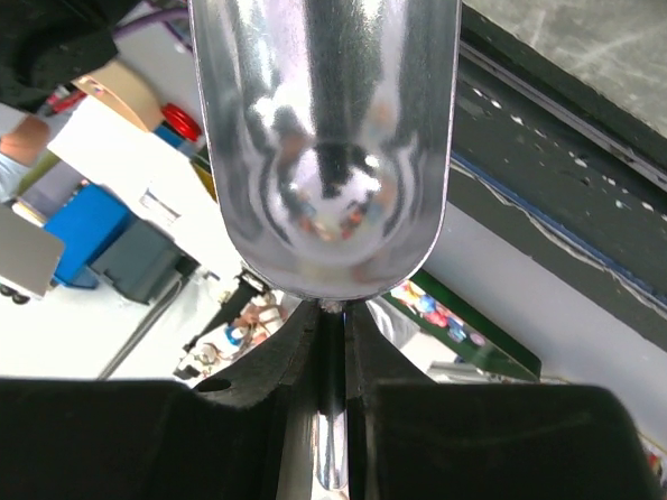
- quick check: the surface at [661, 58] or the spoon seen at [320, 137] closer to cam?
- The spoon seen at [320, 137]
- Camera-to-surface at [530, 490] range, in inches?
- Approx. 1 in
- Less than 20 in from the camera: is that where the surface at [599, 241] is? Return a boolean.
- True
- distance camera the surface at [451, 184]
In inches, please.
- Approx. 12 in
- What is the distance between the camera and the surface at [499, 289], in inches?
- Approx. 16 in
